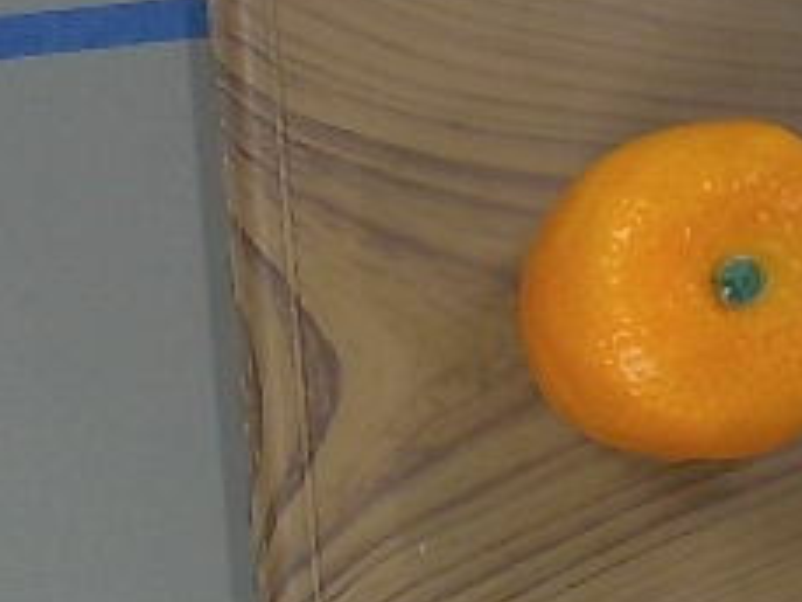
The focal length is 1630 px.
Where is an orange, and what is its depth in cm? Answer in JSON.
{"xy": [698, 313], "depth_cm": 32.2}
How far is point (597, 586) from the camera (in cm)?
37.4
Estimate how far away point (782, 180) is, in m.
0.32
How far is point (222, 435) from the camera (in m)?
0.38
